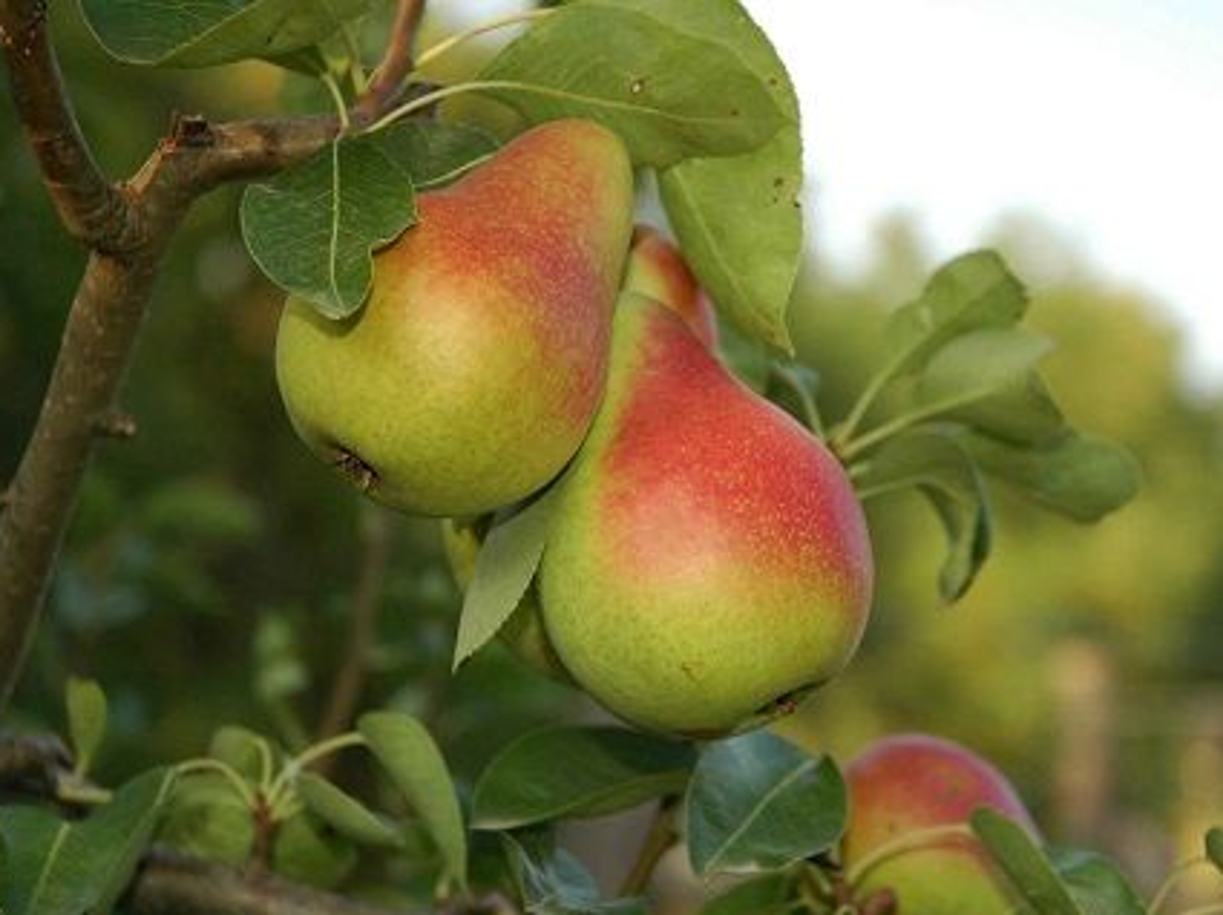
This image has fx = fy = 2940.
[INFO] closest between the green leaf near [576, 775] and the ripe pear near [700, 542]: The ripe pear.
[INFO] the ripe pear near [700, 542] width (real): 0.06m.
